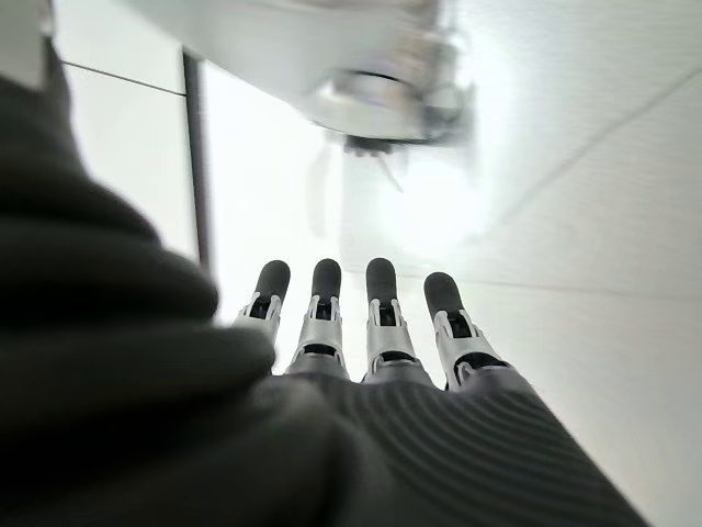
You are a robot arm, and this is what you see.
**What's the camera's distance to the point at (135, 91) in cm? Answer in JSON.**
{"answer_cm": 41.0}

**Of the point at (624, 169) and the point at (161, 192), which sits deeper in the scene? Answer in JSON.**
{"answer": "point at (161, 192)"}

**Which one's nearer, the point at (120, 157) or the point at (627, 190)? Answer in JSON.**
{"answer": "point at (627, 190)"}

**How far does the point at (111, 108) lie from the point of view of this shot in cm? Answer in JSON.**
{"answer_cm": 38.3}

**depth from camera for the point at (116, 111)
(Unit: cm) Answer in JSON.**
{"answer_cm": 39.0}

